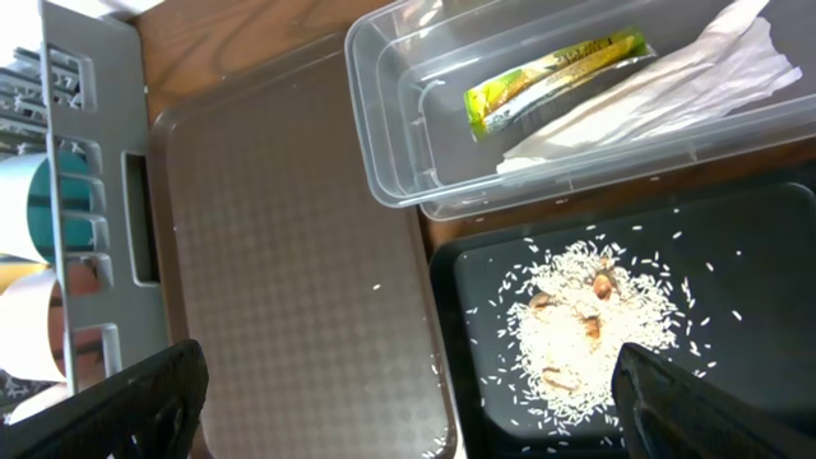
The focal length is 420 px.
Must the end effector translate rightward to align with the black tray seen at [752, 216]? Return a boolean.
true
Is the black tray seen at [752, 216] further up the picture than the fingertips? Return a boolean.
true
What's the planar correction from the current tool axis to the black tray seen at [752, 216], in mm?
right: 234 mm, down: 37 mm
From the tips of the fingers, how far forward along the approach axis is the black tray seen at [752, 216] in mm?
~185 mm
